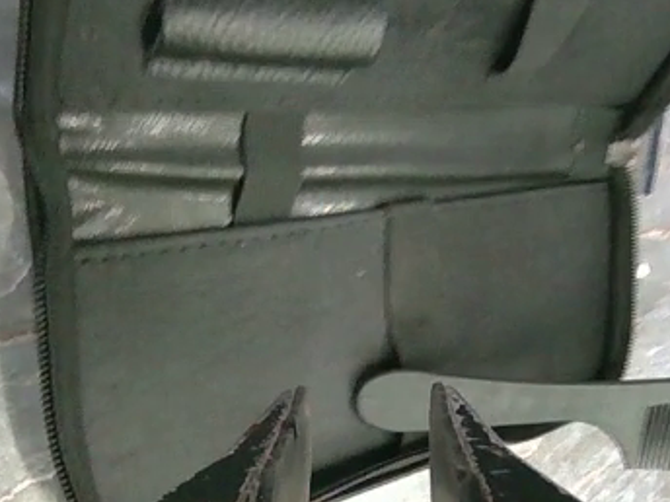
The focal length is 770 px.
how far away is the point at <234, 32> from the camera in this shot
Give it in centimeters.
17.7
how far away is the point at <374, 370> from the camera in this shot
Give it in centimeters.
23.3
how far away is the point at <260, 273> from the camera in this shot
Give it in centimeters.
20.5
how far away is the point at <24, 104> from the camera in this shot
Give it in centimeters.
16.1
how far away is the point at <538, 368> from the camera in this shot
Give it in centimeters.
28.1
